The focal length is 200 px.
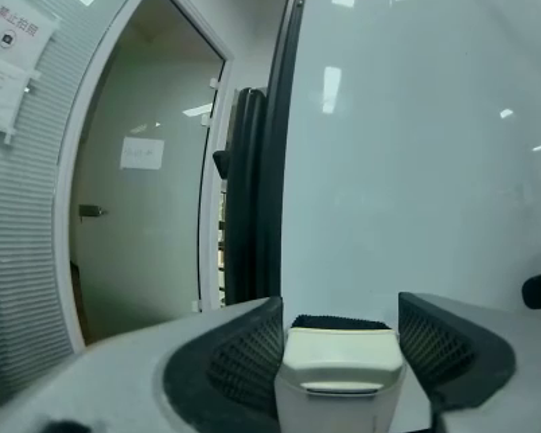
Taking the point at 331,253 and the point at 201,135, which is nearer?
the point at 331,253

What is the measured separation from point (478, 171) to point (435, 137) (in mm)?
48

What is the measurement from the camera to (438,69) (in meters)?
0.110

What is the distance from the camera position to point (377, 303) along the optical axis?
13.1cm

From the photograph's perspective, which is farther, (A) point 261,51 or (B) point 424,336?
(A) point 261,51

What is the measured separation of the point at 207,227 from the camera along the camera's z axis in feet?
4.968

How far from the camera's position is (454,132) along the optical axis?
0.109 metres

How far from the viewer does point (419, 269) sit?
0.122 m

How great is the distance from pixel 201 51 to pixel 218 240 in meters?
1.411

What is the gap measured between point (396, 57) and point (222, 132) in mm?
1613

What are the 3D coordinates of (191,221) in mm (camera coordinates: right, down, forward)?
(-574, 37, 1524)

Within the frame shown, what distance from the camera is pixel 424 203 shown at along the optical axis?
120 millimetres

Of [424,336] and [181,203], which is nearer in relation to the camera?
[424,336]

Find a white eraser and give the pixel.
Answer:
[334, 390]

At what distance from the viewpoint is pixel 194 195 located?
151.8cm

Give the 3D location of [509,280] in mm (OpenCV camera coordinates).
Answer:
(201, 65, 96)

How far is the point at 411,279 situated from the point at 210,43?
1882 millimetres

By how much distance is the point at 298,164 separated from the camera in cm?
14.7
